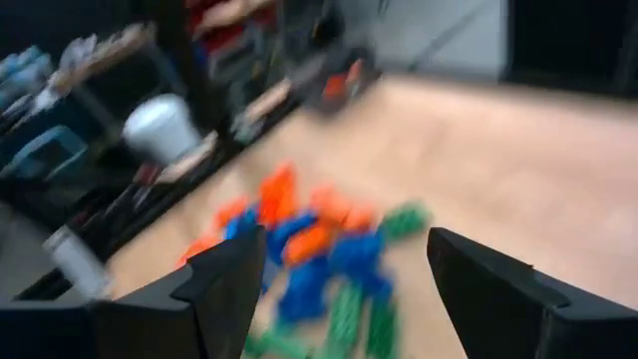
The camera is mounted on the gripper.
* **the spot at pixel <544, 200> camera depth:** 39 centimetres
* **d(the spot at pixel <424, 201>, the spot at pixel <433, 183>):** 4 centimetres
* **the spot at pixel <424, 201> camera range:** 46 centimetres
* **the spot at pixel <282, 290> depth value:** 44 centimetres
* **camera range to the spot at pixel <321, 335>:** 37 centimetres
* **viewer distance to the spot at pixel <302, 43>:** 269 centimetres
